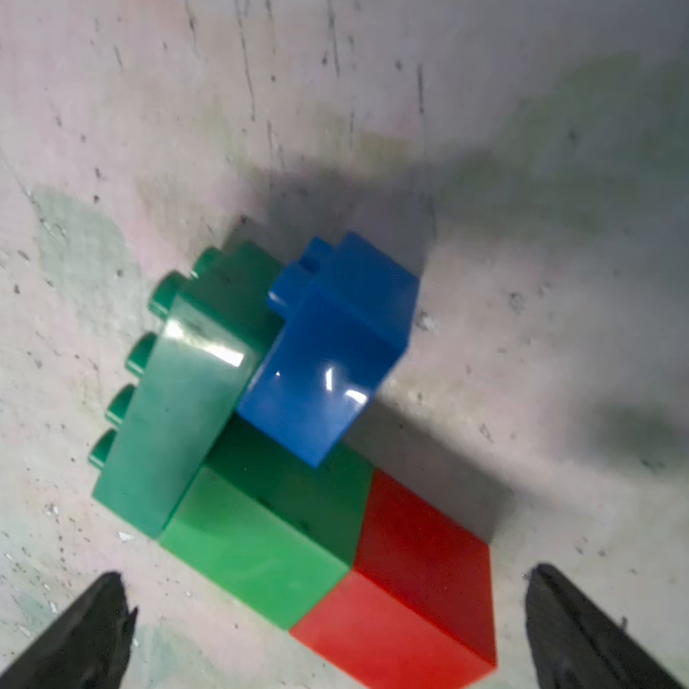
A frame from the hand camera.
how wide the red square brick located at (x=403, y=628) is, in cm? 3.9 centimetres.
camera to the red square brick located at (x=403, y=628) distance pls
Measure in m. 0.108 metres.
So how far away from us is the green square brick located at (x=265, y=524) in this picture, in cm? 10.5 centimetres.
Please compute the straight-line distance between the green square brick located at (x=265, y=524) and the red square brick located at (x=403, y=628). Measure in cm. 4.0 centimetres.
